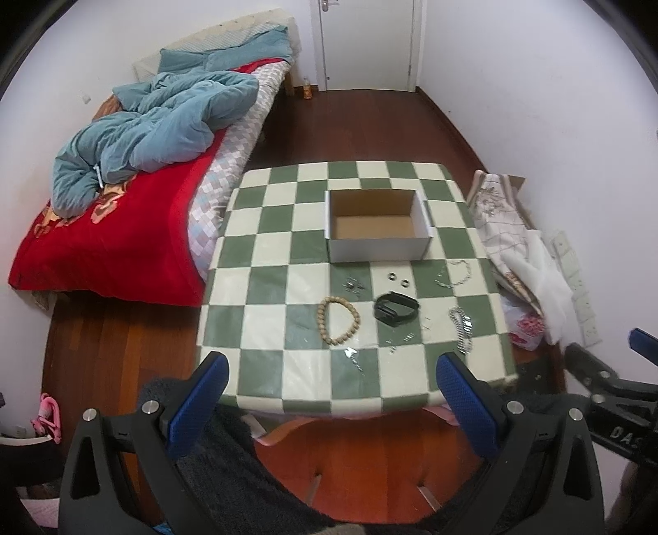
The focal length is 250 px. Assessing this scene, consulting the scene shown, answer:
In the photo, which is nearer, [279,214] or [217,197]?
[279,214]

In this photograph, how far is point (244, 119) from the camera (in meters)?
0.811

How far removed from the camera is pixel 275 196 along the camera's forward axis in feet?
1.891

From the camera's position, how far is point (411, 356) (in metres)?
0.384

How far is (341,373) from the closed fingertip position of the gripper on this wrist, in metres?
0.274

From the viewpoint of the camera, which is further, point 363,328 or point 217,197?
point 217,197

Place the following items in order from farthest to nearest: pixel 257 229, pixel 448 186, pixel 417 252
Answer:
pixel 448 186, pixel 257 229, pixel 417 252

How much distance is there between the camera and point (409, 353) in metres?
0.387

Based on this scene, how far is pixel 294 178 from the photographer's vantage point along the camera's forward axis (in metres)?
0.604

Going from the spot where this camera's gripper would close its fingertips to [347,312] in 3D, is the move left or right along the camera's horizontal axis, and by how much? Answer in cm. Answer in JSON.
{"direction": "right", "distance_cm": 2.8}

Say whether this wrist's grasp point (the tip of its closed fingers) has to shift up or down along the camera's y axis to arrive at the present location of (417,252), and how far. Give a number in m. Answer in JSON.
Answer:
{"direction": "up", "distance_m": 0.086}

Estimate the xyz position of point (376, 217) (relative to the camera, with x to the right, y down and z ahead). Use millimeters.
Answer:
(97, -133, 523)

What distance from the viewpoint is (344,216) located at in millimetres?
526

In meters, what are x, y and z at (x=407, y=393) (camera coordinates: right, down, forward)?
(0.120, 0.178, 0.356)

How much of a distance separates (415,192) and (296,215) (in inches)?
10.17

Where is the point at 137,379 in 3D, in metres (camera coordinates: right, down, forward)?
(-0.849, 0.436, 0.800)

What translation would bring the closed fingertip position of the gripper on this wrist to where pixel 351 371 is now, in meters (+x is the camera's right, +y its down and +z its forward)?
(0.032, 0.109, 0.250)

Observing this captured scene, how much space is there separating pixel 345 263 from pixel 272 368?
0.759 feet

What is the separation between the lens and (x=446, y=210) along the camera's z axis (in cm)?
53.0

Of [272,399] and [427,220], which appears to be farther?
[427,220]

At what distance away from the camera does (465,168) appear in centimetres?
131.6

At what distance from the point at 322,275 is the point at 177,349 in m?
0.787

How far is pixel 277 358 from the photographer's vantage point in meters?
0.394

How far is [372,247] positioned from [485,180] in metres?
0.702

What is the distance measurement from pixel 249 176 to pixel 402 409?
649 millimetres

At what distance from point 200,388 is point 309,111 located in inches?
85.32

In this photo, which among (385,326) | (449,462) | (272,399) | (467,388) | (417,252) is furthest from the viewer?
(449,462)
